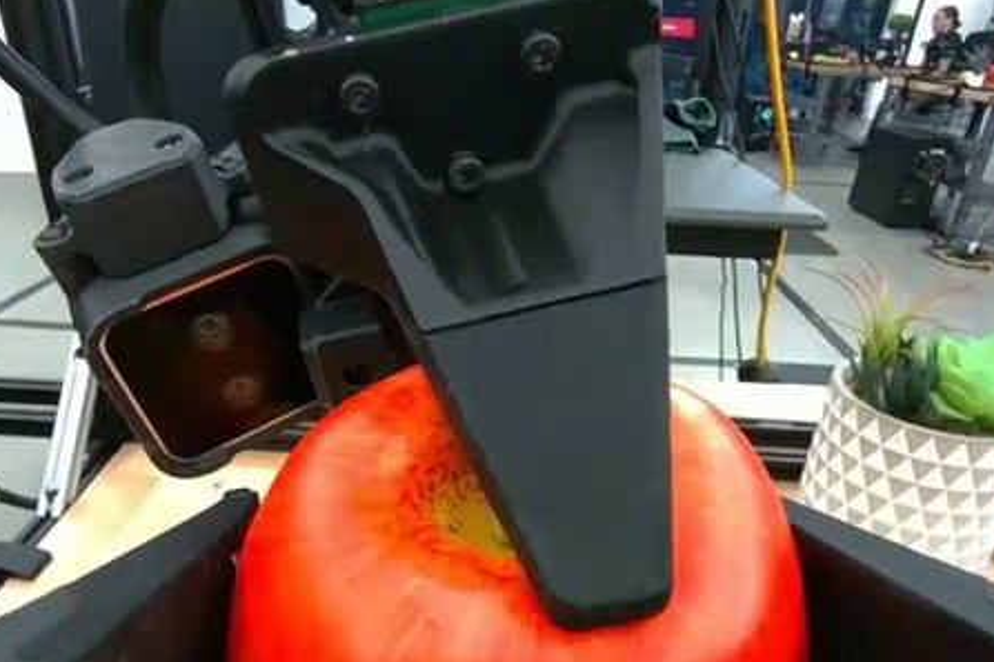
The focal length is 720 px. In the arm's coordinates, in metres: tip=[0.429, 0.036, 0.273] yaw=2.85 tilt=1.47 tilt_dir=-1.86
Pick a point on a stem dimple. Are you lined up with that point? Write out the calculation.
Stem dimple: at (448, 518)
Where the gripper would land if lowered vertically: (512, 518)
Offset right in the image ~ -0.010 m
Offset up in the image ~ -0.022 m
Image right, in the arm's axes = (cos(yaw), sin(yaw)) = (cos(2.85), sin(2.85)) = (-0.958, 0.287)
Image up, in the arm's axes = (-sin(yaw), cos(yaw)) = (-0.287, -0.958)
Move = offset right * image right + offset up * image up = -0.010 * (-0.958, 0.287) + (-0.022) * (-0.287, -0.958) = (0.016, 0.018) m
Target = tip + move = (0.429, 0.036) + (0.016, 0.018) = (0.445, 0.054) m
Length of the move = sqrt(0.016**2 + 0.018**2) = 0.024 m
Lined up (within 0.02 m)? 0.024 >= 0.02, so no
